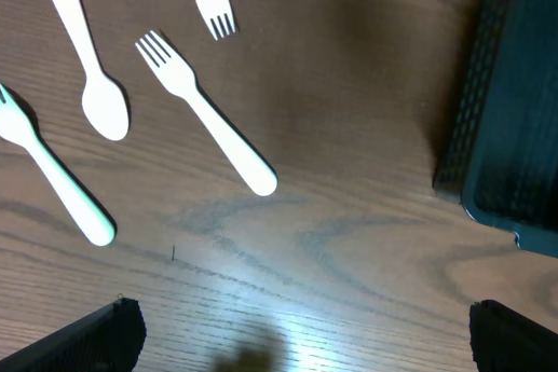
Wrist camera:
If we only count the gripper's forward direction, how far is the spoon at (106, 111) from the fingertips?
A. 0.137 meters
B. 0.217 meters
B
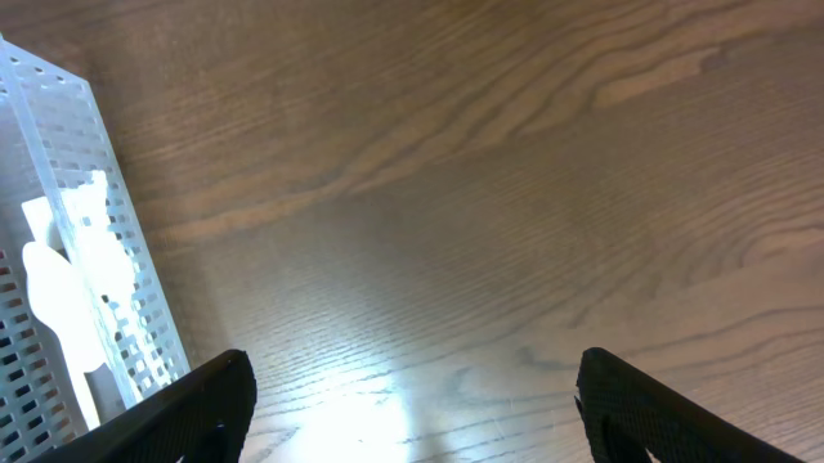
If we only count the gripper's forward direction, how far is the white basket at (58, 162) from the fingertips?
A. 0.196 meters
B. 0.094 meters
A
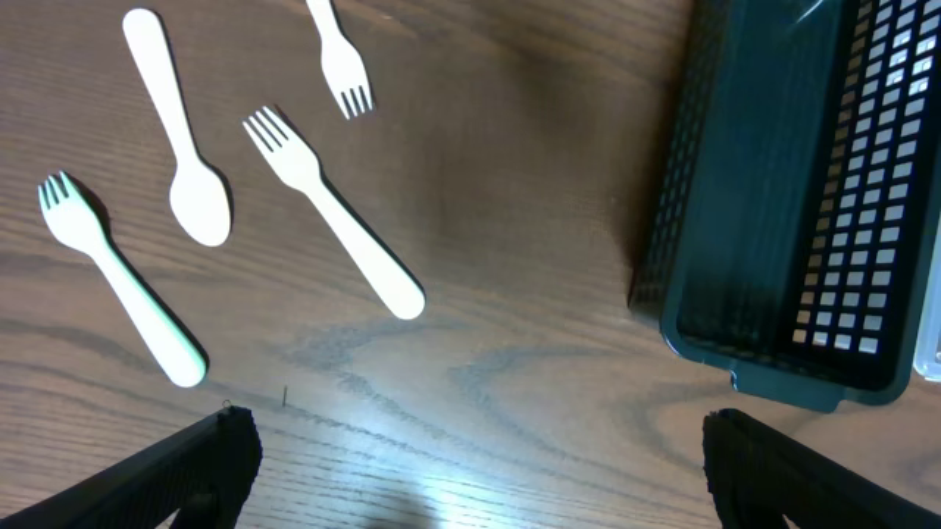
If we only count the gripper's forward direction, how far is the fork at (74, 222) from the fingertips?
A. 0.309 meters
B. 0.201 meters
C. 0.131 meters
B
